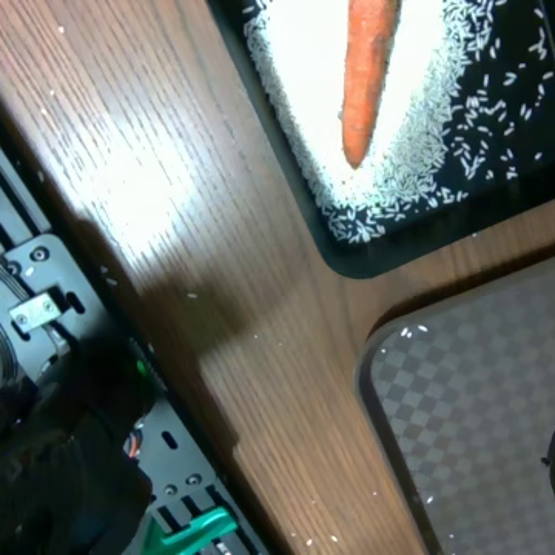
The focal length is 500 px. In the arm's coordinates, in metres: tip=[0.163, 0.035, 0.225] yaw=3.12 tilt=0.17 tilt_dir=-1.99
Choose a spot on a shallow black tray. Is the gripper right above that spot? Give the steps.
Shallow black tray: pixel (503, 199)
Going straight down, the gripper lands at: (288, 220)
Error right in the image ≈ 0.135 m
Error up in the image ≈ 0.016 m
Image right, in the arm's axes = (cos(yaw), sin(yaw)) = (cos(3.12), sin(3.12)) = (-1.000, 0.022)
Image up, in the arm's axes = (-sin(yaw), cos(yaw)) = (-0.022, -1.000)
Move = error right × image right + error up × image up = 0.135 × (-1.000, 0.022) + 0.016 × (-0.022, -1.000) = (-0.135, -0.013) m
Goal = tip + move = (0.163, 0.035) + (-0.135, -0.013) = (0.028, 0.022) m
Length of the move = √((-0.135)² + (-0.013)²) = 0.136 m
Lined up (within 0.02 m)? 0.136 ≥ 0.02, so no
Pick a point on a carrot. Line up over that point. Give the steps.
Carrot: pixel (369, 56)
Going straight down, the gripper lands at: (288, 220)
Error right in the image ≈ 0.043 m
Error up in the image ≈ 0.096 m
Image right, in the arm's axes = (cos(yaw), sin(yaw)) = (cos(3.12), sin(3.12)) = (-1.000, 0.022)
Image up, in the arm's axes = (-sin(yaw), cos(yaw)) = (-0.022, -1.000)
Move = error right × image right + error up × image up = 0.043 × (-1.000, 0.022) + 0.096 × (-0.022, -1.000) = (-0.045, -0.095) m
Goal = tip + move = (0.163, 0.035) + (-0.045, -0.095) = (0.118, -0.060) m
Length of the move = √((-0.045)² + (-0.095)²) = 0.105 m
Lined up before the move (within 0.02 m)? 0.105 ≥ 0.02, so no
